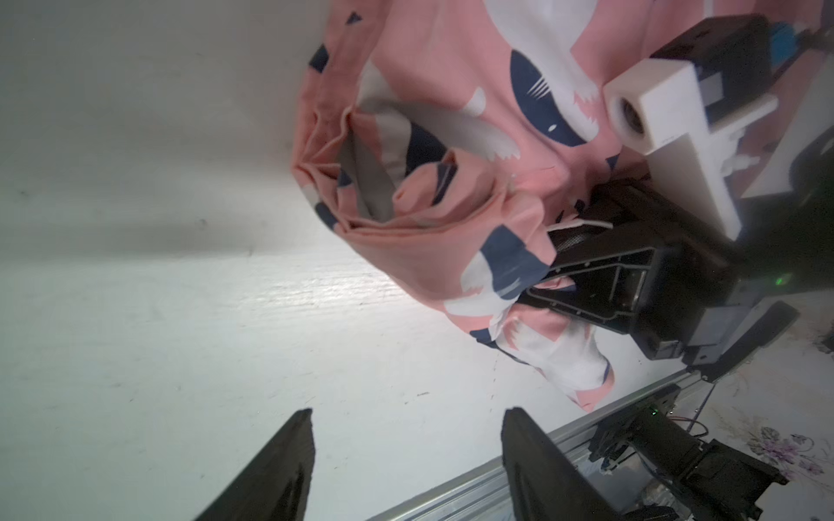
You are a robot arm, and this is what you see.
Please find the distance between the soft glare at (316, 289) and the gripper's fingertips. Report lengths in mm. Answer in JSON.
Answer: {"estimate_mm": 80}
